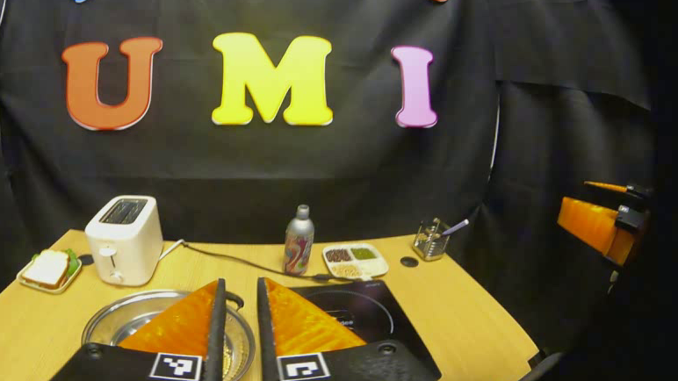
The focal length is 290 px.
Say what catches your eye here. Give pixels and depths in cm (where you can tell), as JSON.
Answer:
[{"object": "sandwich", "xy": [48, 271], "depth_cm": 31.5}, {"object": "utensil holder", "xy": [430, 240], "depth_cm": 72.7}, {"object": "black induction cooktop", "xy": [382, 306], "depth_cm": 48.9}, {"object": "dark cord", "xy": [233, 258]}, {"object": "pot", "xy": [110, 319], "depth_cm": 28.7}, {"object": "small bottle", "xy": [299, 240], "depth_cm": 59.8}]

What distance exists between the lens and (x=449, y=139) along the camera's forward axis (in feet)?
3.171

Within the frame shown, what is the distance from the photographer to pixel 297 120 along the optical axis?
748 mm

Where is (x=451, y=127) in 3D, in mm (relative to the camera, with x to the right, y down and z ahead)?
(429, -238, 956)

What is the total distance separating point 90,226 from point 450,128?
1103mm

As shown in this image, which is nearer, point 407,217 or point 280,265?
point 280,265

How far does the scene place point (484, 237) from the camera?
0.991 m

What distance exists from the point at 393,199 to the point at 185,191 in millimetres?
666

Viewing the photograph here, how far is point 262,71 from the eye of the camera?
66.2cm

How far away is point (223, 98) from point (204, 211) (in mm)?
369

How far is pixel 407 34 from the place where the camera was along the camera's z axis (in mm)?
781

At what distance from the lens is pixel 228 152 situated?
0.703 metres

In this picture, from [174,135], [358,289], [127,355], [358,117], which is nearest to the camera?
[127,355]

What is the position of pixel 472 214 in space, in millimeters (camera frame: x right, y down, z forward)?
(556, 120, 1055)

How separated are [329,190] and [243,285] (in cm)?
42.4

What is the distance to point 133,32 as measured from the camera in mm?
477

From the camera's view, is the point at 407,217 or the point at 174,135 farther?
the point at 407,217

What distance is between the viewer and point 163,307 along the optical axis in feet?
1.216
